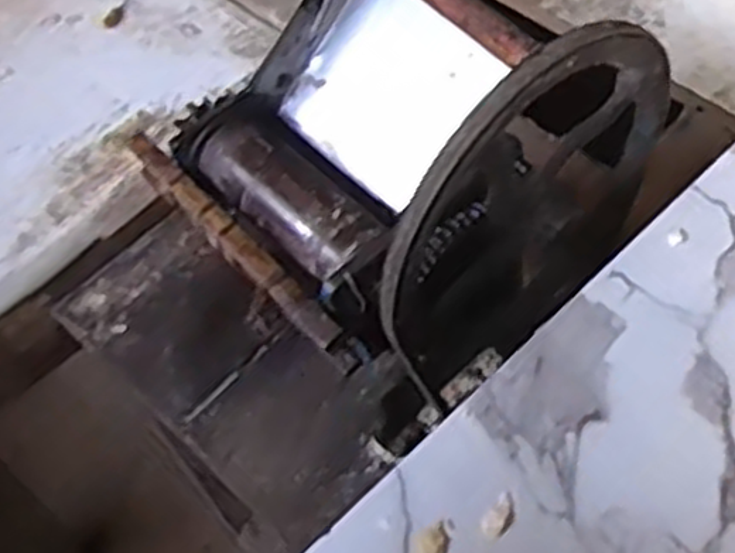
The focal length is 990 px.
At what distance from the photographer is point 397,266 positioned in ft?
1.869

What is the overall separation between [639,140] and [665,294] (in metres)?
0.155

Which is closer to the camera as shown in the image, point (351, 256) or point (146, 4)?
point (351, 256)

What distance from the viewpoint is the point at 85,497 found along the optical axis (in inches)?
59.06

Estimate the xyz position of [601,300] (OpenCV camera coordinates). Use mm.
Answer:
(144, 15, 601)

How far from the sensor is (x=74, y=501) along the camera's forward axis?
1.501 meters

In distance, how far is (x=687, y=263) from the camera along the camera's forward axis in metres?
0.606

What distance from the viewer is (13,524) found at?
1.500 metres

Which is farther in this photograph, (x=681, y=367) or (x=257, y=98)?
(x=257, y=98)

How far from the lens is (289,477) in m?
0.812

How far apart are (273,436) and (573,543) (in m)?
0.351

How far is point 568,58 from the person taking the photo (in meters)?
0.543

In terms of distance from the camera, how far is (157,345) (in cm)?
89.0

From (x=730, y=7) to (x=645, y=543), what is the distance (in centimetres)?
69.5

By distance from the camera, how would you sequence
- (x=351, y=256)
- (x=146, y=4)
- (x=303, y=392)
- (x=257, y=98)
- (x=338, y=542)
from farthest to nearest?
1. (x=146, y=4)
2. (x=303, y=392)
3. (x=257, y=98)
4. (x=351, y=256)
5. (x=338, y=542)

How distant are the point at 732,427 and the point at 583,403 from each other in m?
0.084

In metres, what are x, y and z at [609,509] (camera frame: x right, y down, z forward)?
(0.131, 0.125, 0.531)

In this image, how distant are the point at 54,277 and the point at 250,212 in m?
0.407

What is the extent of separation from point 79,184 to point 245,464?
369mm

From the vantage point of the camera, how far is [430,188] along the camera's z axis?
0.541 m

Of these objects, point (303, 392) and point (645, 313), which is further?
point (303, 392)

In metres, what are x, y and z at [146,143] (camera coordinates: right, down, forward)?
(-0.154, -0.094, 0.710)

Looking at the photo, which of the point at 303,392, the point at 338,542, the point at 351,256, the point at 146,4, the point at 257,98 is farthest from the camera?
the point at 146,4
